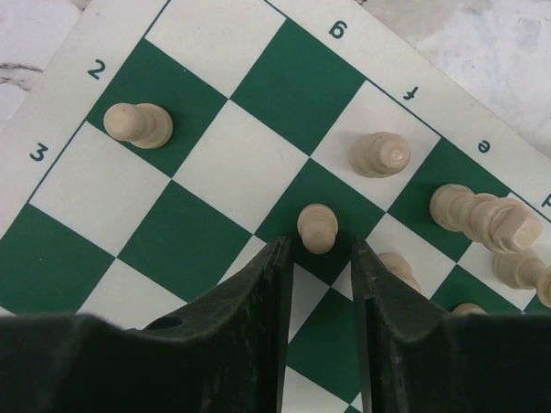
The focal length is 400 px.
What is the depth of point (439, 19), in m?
0.153
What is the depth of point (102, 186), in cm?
14.7
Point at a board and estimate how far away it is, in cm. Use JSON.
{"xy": [102, 227], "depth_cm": 14.8}
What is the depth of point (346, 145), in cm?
15.4
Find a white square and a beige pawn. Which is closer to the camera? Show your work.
White square: pixel (371, 115), depth ≈ 15.3 cm
Beige pawn: pixel (137, 124), depth ≈ 12.2 cm
Comparison: 12.2 < 15.3
Closer: beige pawn
